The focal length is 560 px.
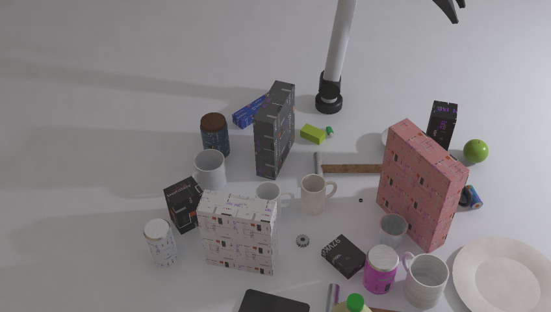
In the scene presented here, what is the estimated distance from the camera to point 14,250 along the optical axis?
1.441 meters

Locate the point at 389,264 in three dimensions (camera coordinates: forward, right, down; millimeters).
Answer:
(1263, 258, 244)

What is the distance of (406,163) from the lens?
1318 mm

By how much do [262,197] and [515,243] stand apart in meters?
0.656

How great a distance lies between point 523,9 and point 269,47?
100.3 centimetres

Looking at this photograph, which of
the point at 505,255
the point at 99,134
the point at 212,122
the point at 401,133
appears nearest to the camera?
the point at 401,133

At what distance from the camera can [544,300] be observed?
4.285ft

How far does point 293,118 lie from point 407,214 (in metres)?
0.430

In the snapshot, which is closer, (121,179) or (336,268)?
(336,268)

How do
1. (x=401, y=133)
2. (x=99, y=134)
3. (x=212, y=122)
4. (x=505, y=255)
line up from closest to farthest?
(x=401, y=133)
(x=505, y=255)
(x=212, y=122)
(x=99, y=134)

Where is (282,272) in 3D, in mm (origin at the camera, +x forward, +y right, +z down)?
(1380, 18, 288)

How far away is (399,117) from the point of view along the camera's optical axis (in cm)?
175.5

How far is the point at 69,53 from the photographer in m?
2.020

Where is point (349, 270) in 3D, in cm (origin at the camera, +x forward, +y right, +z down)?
(134.9, 17.8, 27.7)

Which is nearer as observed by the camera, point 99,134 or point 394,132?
point 394,132

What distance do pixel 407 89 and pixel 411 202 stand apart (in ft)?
1.939

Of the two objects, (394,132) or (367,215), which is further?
(367,215)

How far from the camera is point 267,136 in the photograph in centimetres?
146.7

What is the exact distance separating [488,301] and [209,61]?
3.920ft

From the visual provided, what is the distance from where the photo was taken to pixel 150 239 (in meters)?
1.311

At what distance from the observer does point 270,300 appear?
1319 millimetres

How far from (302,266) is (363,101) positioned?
2.141 ft

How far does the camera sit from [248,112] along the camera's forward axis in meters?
1.730
